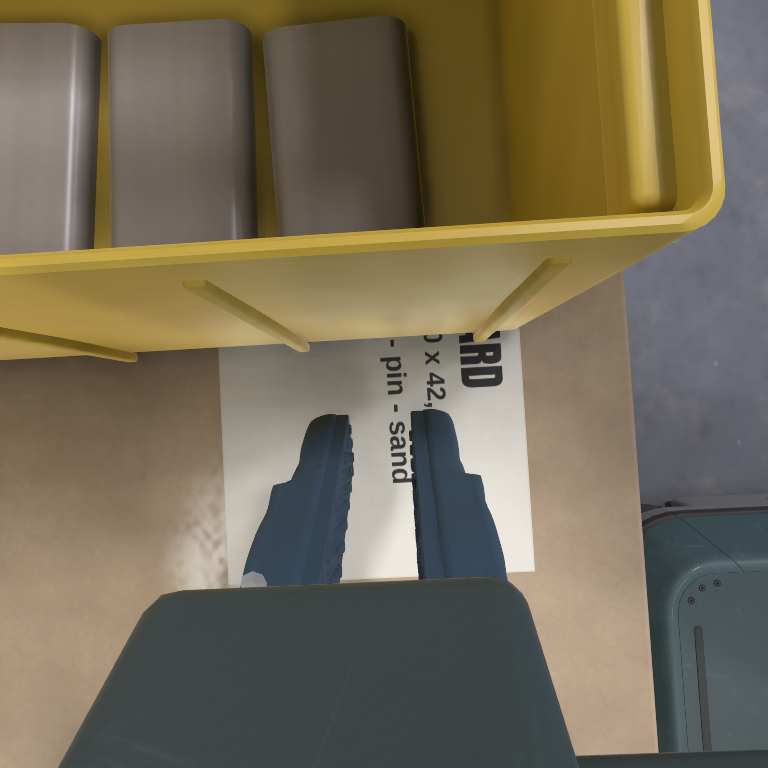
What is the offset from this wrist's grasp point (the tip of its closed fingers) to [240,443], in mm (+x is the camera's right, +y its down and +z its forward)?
(-49, 5, 40)

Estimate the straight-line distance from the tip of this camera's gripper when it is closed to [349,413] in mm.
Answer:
41

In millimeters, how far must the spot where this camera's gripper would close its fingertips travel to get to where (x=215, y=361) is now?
76

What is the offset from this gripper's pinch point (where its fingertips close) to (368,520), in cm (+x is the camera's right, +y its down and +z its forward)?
(-0.5, 3.1, 3.8)

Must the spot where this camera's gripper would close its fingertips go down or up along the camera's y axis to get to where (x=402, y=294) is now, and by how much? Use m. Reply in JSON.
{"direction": "up", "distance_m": 0.033}

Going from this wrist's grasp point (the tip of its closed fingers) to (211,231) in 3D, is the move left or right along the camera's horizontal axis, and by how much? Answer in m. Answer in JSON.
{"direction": "left", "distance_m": 0.056}

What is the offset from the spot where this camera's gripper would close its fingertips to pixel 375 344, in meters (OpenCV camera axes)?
(-0.002, -0.029, 0.040)

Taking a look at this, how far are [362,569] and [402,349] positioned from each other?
7.7 centimetres

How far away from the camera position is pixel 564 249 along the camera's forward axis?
8.9 centimetres

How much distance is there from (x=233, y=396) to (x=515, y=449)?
99mm

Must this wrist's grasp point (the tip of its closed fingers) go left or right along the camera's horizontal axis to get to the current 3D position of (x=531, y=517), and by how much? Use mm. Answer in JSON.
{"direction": "right", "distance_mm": 51}

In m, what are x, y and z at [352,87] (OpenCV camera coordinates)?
(-0.010, -0.098, 0.198)

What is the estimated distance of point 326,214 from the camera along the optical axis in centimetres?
19.6

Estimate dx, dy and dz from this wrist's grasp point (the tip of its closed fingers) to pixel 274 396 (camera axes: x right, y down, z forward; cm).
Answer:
(-3.7, -1.1, 4.1)

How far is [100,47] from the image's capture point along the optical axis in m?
0.211

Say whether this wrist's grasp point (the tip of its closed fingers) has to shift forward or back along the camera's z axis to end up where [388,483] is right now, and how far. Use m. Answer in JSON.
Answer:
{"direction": "forward", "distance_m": 0.038}

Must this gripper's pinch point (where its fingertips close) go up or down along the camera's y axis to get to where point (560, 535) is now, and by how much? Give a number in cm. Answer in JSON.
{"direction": "down", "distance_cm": 3.6}

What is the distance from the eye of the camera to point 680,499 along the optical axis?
90.9cm

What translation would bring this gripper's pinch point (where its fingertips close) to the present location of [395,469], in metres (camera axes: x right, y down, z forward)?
(0.005, 0.014, 0.038)

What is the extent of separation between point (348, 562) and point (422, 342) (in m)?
0.080
